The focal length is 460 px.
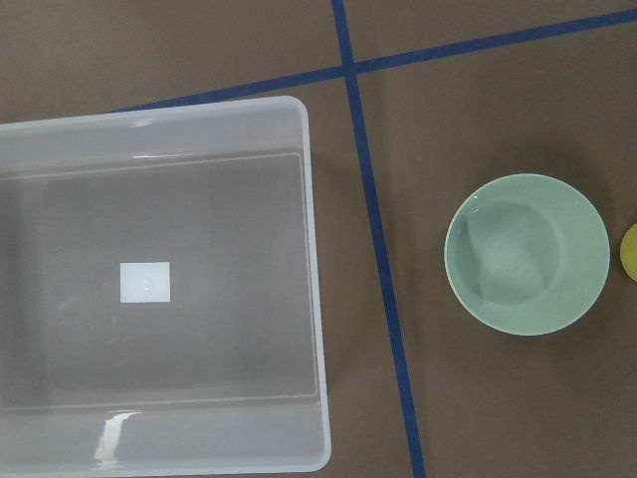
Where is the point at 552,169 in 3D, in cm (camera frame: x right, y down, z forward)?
(19.3, -6.0, 38.2)

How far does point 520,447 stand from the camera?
37.8cm

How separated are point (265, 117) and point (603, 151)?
27.8cm

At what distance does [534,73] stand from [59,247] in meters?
0.435

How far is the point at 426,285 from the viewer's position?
0.387m

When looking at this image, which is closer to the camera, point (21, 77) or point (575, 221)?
point (575, 221)

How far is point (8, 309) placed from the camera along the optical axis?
0.411 meters

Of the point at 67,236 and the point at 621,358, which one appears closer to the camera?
the point at 621,358

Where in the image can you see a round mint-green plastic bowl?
[526, 254]

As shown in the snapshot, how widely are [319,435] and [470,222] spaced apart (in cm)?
20.6

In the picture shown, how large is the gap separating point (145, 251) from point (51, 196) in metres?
0.100

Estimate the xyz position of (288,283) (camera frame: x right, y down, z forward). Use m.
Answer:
(-0.026, 0.035, 0.395)

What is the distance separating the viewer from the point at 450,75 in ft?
1.274

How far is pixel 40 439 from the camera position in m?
0.368

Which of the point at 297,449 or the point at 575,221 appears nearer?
the point at 297,449

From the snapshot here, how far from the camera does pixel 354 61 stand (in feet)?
1.295

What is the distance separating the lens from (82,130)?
32.3cm

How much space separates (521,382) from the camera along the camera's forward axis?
14.95 inches

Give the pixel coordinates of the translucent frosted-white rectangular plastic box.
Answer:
(310, 258)
